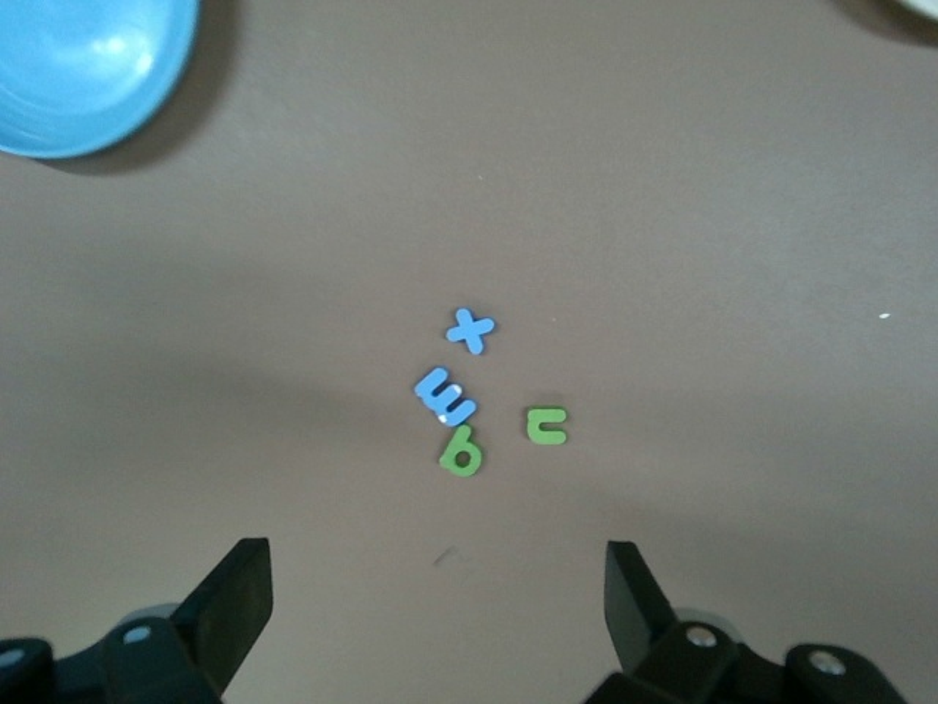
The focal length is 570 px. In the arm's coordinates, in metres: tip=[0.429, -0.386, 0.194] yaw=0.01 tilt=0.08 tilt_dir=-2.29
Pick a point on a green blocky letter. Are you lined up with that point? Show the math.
Green blocky letter: at (460, 448)
Spot straight below the gripper: (475, 408)
Error right in the picture: about -0.010 m
Error up in the picture: about -0.027 m
Picture right, in the arm's axes = (cos(yaw), sin(yaw)) = (cos(0.01), sin(0.01)) = (1.000, 0.010)
Picture up, in the arm's axes = (-sin(yaw), cos(yaw)) = (-0.010, 1.000)
Move = error right * picture right + error up * picture up = -0.010 * (1.000, 0.010) + (-0.027) * (-0.010, 1.000) = (-0.010, -0.027) m
Goal = tip + move = (0.429, -0.386) + (-0.010, -0.027) = (0.419, -0.413) m
Distance to move = sqrt((-0.010)^2 + (-0.027)^2) = 0.029 m
Lined up (within 0.02 m)? 0.029 >= 0.02, so no
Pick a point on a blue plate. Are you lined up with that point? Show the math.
Blue plate: at (90, 66)
Spot straight below the gripper: (475, 408)
Error right in the picture: about -0.230 m
Error up in the picture: about 0.212 m
Picture right, in the arm's axes = (cos(yaw), sin(yaw)) = (cos(0.01), sin(0.01)) = (1.000, 0.010)
Picture up, in the arm's axes = (-sin(yaw), cos(yaw)) = (-0.010, 1.000)
Move = error right * picture right + error up * picture up = -0.230 * (1.000, 0.010) + 0.212 * (-0.010, 1.000) = (-0.232, 0.210) m
Goal = tip + move = (0.429, -0.386) + (-0.232, 0.210) = (0.197, -0.176) m
Distance to move = sqrt((-0.232)^2 + 0.210^2) = 0.313 m
Lined up (within 0.02 m)? 0.313 >= 0.02, so no
